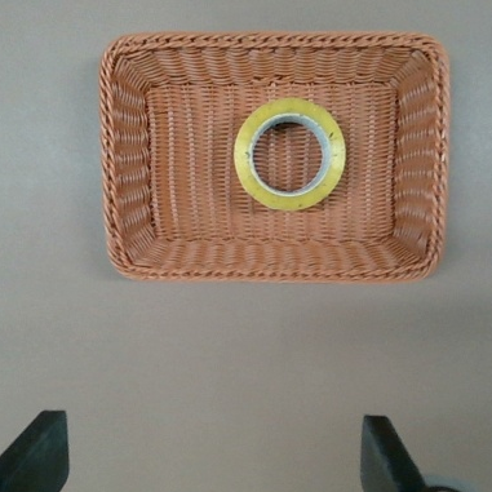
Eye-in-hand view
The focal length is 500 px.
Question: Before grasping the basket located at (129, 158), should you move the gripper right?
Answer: Nope.

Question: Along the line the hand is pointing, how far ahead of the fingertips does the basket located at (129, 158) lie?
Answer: Looks like 14.9 inches.

